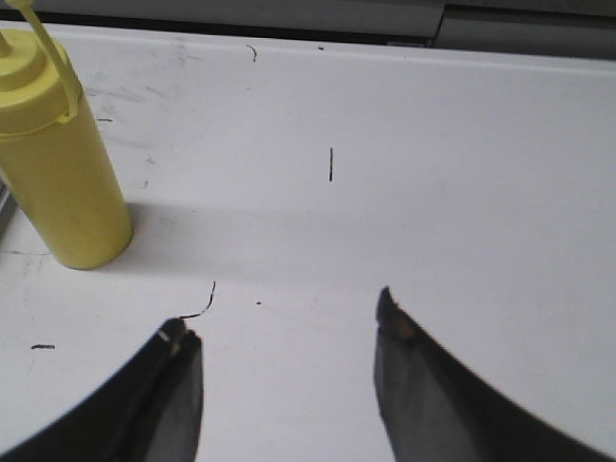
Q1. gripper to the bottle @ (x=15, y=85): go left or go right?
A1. Left, judging by the image.

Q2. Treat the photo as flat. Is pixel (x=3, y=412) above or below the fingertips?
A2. Pixel (x=3, y=412) appears below the fingertips in the photo.

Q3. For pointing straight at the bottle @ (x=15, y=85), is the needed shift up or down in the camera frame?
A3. Should be up.

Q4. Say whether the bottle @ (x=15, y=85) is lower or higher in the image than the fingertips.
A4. The bottle @ (x=15, y=85) is higher in the image.

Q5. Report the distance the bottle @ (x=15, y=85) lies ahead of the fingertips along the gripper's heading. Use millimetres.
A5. The bottle @ (x=15, y=85) is 164 mm ahead.

